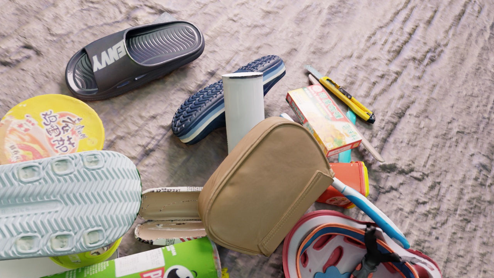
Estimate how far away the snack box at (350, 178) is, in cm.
65.8
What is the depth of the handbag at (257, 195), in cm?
52.8
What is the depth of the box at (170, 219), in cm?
56.8
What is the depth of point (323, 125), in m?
0.67
